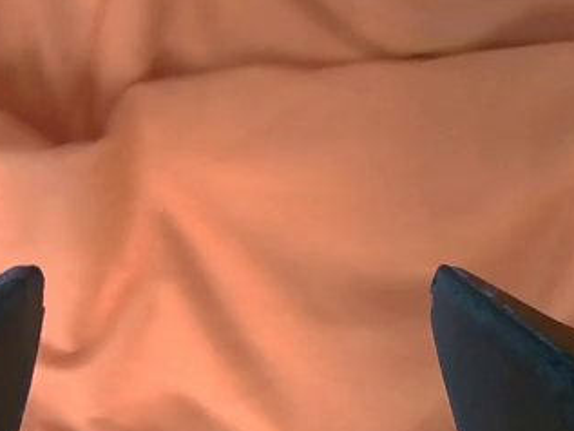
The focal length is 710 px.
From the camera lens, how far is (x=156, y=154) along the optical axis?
0.18 meters

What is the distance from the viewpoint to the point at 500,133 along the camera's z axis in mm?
173

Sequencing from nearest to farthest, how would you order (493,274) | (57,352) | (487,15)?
(487,15) < (493,274) < (57,352)

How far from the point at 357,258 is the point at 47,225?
8.3 centimetres

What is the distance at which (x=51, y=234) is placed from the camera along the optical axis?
0.615 feet

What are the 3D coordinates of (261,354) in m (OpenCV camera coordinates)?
(-0.008, 0.040, 0.209)

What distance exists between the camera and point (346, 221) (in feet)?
0.62

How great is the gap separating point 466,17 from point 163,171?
0.09m

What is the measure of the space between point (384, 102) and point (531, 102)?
34 millimetres

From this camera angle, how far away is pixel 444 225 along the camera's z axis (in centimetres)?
18.6

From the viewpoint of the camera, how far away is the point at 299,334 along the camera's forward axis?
20.5cm

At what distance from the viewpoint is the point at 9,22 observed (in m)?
0.17

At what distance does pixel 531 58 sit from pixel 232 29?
7.0 cm

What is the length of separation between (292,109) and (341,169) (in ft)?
0.07

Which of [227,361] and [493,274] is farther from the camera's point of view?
[227,361]

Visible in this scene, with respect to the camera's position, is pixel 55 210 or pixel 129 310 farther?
pixel 129 310

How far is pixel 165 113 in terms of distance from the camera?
177 mm

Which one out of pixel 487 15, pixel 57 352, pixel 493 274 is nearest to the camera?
pixel 487 15

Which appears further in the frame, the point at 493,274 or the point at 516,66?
the point at 493,274

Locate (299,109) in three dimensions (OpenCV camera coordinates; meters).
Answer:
(0.003, -0.026, 0.176)

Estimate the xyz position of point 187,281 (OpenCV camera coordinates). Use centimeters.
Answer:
(-2.9, 1.9, 20.3)

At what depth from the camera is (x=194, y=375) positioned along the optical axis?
0.21 metres
